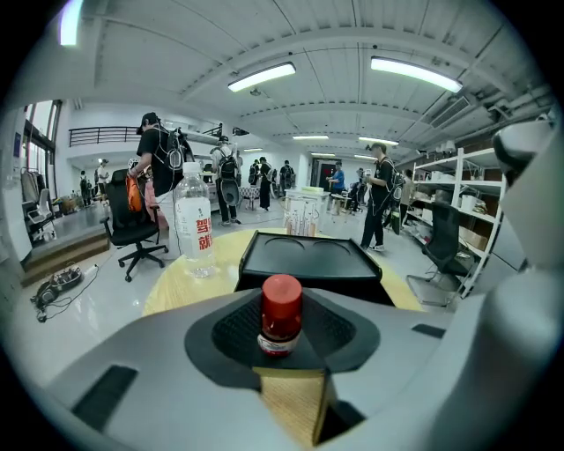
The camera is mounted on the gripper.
the point at (194, 227) z distance from camera: 0.214 m.
the closed-looking box at pixel (311, 261) range from camera: 0.236 m.
the point at (195, 284) camera distance: 0.233 m.
the point at (273, 217) camera depth: 3.323 m.
